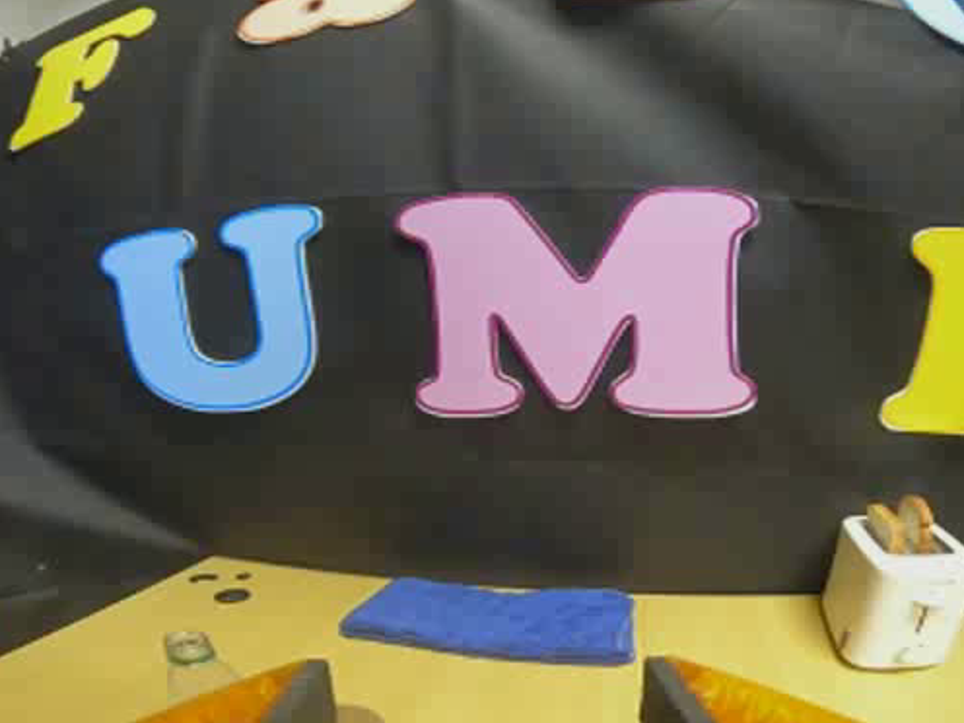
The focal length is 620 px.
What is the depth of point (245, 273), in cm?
71.7
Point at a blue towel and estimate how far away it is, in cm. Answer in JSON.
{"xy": [550, 626], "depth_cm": 74.2}
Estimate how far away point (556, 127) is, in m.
0.62
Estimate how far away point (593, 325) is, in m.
0.69
